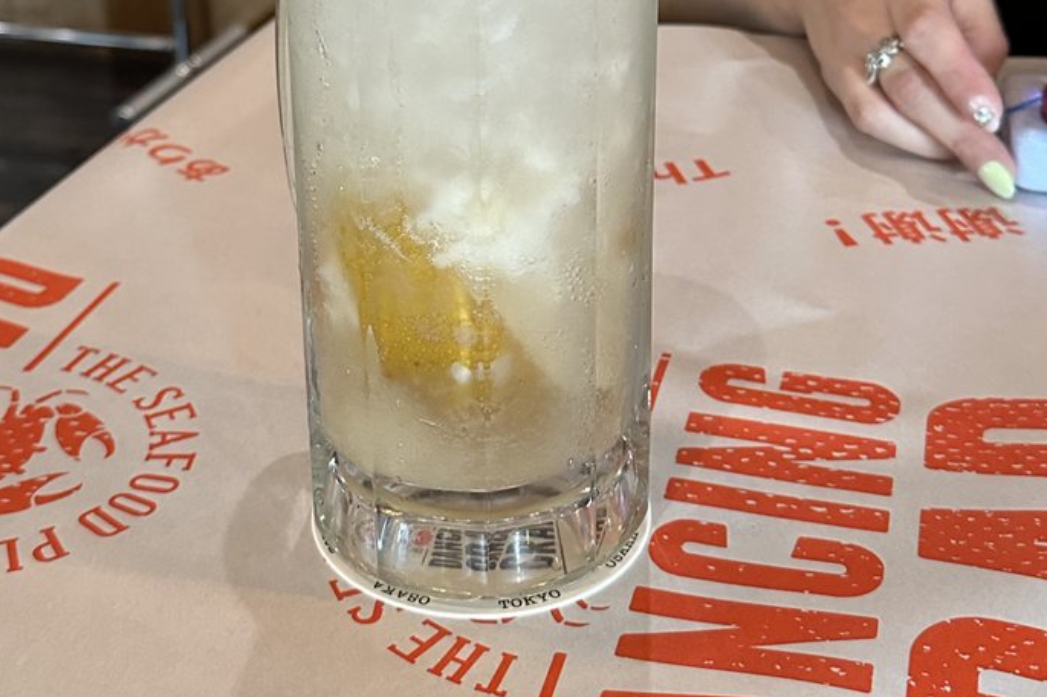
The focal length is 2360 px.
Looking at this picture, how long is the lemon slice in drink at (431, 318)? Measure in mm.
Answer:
58
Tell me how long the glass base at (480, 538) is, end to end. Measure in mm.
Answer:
75
